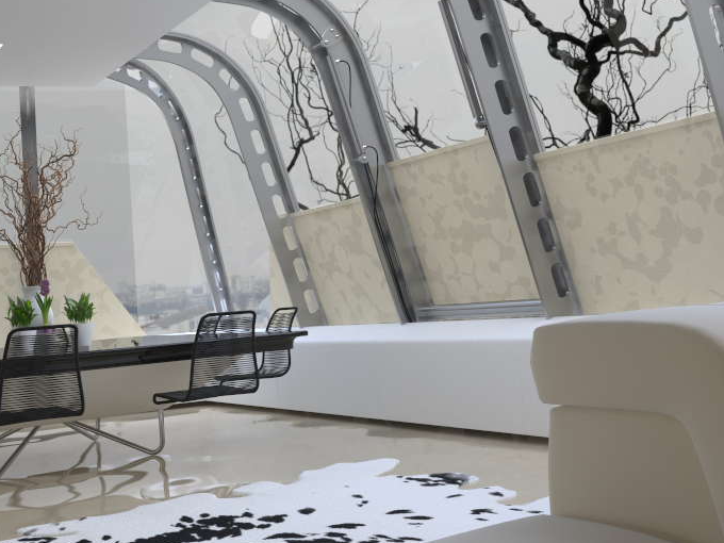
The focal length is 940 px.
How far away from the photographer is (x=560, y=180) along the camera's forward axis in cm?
565

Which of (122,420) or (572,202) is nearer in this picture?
(572,202)

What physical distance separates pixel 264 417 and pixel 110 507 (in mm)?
3347

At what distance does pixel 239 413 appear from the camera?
8.56 m

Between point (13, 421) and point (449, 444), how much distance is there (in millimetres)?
2537

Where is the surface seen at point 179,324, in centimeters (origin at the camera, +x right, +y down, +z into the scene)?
(-191, 55, 998)

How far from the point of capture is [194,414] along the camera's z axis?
876 cm

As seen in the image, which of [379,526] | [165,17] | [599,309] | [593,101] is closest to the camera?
[379,526]

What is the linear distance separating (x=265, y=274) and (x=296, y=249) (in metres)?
0.94

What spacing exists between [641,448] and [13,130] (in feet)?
27.4

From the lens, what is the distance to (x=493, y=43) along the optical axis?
18.7 feet

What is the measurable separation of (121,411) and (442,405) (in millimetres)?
2065

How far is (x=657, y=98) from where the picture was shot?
16.3ft

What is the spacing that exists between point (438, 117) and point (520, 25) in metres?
1.05

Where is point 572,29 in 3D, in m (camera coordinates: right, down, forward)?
(1.19, -1.37, 5.28)

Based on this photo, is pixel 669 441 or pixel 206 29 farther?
pixel 206 29

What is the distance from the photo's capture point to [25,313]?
6.18 meters

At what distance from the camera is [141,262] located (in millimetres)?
9695

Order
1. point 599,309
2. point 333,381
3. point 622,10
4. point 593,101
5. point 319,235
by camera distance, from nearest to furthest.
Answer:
point 622,10
point 593,101
point 599,309
point 333,381
point 319,235

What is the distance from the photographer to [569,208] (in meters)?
5.67

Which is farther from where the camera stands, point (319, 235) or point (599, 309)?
point (319, 235)

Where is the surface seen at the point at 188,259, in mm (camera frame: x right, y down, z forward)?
(-1795, -130, 9860)

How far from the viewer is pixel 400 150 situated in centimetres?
689
